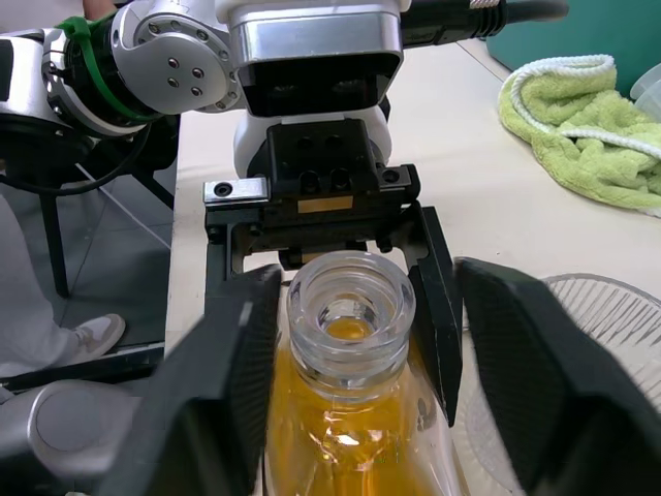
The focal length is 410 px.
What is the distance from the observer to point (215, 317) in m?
0.070

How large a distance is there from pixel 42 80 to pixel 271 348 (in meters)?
0.243

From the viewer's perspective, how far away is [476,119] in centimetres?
43.5

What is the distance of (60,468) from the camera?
1.055 ft

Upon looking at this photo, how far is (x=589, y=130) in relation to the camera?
36.2 centimetres

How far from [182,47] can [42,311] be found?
3.104 feet

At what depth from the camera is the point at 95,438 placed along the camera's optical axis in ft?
1.132

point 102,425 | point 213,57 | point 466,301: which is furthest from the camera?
point 102,425

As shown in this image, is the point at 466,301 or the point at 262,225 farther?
the point at 262,225

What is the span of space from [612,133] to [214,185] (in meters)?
0.365

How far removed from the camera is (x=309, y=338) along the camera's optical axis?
9.6 centimetres

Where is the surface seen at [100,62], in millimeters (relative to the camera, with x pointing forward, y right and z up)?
(211, -121, 97)

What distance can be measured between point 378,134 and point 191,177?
10.26 inches

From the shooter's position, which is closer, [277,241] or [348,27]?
[348,27]

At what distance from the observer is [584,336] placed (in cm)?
6.3

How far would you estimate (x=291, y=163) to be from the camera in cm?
13.1

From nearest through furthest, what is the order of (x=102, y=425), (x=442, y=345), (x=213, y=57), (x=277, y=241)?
(x=442, y=345) < (x=277, y=241) < (x=213, y=57) < (x=102, y=425)

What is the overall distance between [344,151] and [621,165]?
0.998 ft

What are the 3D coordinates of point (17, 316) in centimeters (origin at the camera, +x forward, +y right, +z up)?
(82.9, -64.9, -14.6)

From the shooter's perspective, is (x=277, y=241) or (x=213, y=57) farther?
(x=213, y=57)

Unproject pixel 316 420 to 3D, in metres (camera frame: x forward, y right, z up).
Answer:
(0.103, -0.004, -0.044)

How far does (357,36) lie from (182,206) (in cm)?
28.4

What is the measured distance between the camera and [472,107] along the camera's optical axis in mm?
449
